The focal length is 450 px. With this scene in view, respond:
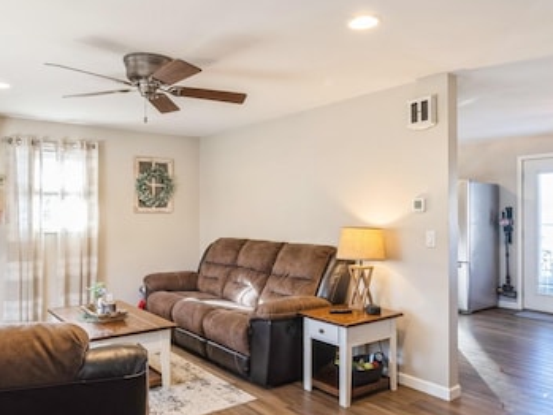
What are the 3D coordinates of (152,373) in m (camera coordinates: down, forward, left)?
(1.34, 3.54, 1.00)

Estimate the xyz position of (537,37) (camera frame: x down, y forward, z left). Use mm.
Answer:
(-976, 2713, -1495)

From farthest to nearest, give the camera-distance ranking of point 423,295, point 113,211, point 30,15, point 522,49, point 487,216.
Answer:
point 487,216 > point 113,211 > point 423,295 > point 522,49 > point 30,15

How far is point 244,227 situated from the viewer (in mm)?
5364

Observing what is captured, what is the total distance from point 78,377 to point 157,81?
2.00m

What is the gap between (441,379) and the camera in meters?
3.33

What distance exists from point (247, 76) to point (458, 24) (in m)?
1.48

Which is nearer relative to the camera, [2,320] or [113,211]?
[2,320]

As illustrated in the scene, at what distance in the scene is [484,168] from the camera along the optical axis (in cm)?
671

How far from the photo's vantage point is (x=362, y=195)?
13.0 feet

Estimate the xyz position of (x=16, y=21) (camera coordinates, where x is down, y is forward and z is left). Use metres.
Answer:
(-0.99, 2.35, 1.39)

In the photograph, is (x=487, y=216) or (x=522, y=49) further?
(x=487, y=216)

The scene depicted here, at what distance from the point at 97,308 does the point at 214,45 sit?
2.18 m

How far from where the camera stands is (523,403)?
10.7 feet

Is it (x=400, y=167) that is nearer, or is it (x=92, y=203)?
(x=400, y=167)

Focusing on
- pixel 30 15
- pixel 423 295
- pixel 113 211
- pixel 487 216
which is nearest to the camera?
pixel 30 15

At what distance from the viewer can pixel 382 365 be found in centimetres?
351

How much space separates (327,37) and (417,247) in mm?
1745

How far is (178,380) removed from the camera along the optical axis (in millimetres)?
3516

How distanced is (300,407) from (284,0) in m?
2.55

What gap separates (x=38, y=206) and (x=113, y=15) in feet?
10.1

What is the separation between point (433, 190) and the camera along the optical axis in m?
3.40

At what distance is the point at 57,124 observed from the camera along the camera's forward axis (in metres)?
4.92
